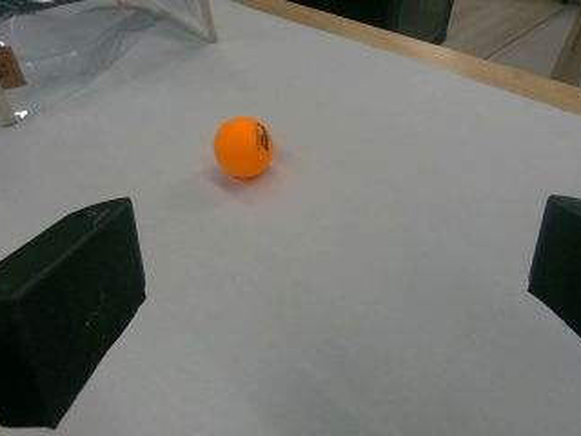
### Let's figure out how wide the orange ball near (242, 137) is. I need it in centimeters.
approx. 3.8 centimetres

